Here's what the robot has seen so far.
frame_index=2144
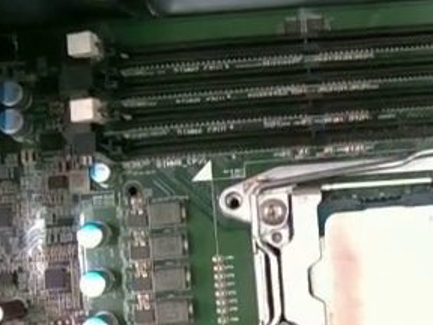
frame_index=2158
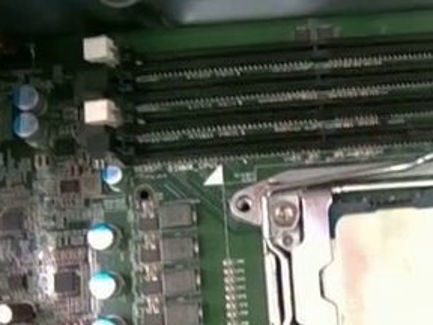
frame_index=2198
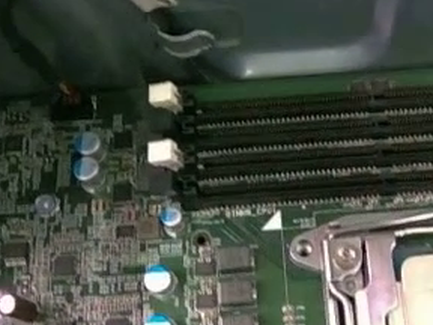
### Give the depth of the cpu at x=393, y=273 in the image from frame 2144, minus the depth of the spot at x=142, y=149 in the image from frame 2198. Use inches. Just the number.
-1.1

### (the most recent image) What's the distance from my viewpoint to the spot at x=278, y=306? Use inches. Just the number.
7.1

